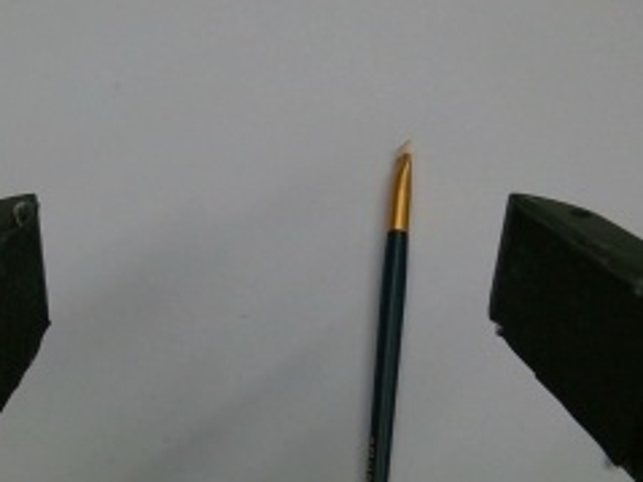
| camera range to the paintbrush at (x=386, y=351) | 7.7in. |
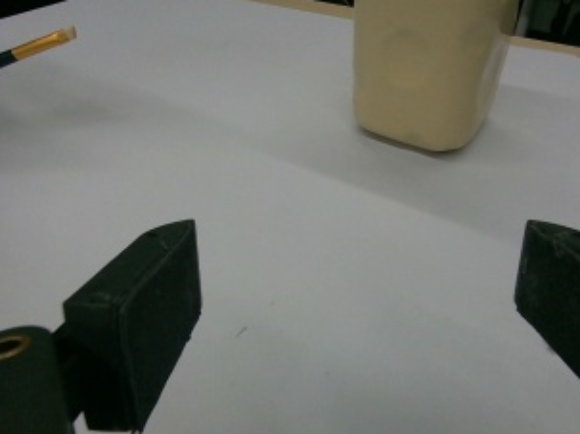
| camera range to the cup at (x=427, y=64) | 8.9in. |
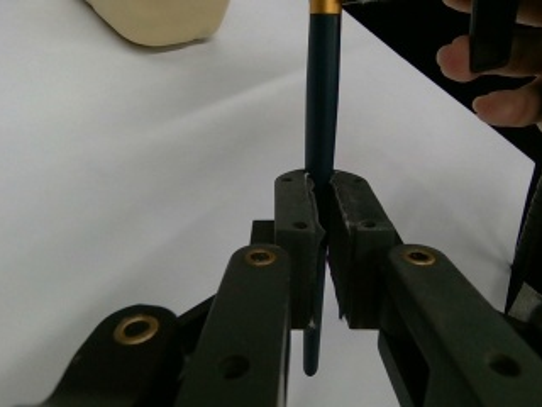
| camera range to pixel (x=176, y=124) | 8.7in. |
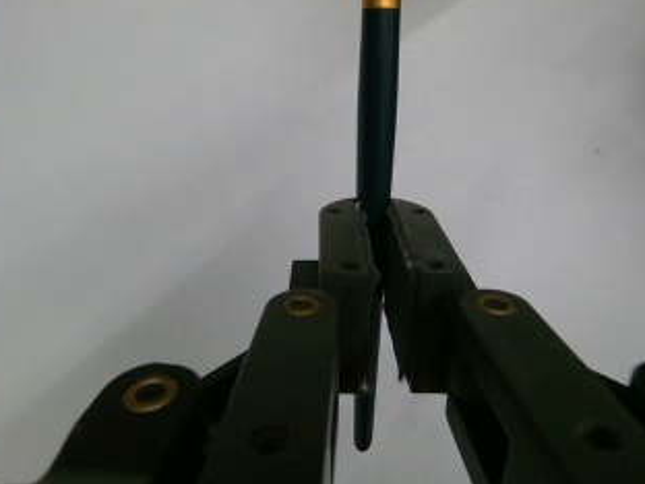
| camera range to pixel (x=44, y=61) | 7.5in. |
